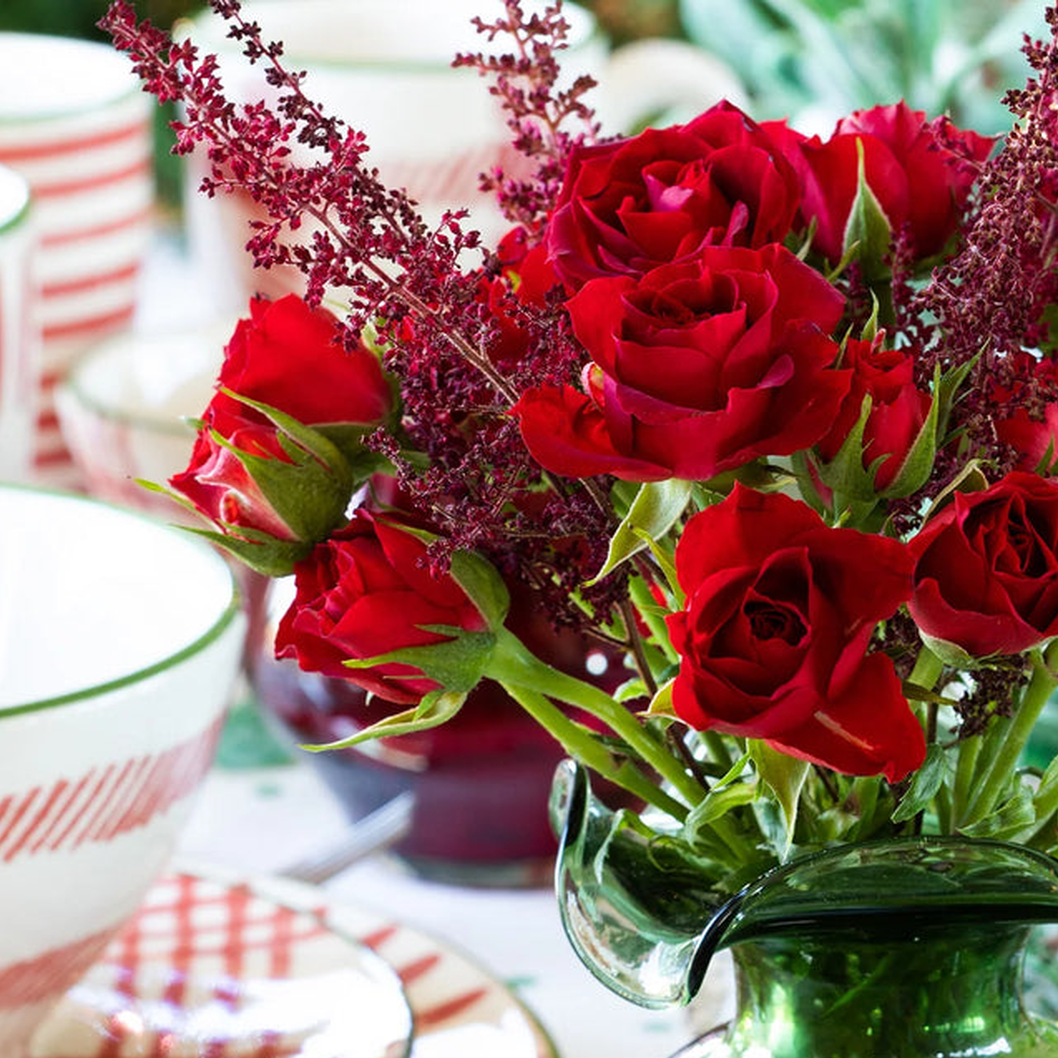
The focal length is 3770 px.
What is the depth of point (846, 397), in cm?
64.3
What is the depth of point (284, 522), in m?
0.679
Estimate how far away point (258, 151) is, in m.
0.655
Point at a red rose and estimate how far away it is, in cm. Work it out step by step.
Position in the image: (695, 371)
Edges: (522, 434), (841, 313)
Apparent size = √((841 − 522)² + (434 − 313)²) = 341 px
True size ≈ 5.7 cm
Distance = focal length × true size ÷ apparent size = 3770 × 5.7 ÷ 341 = 63.0 cm
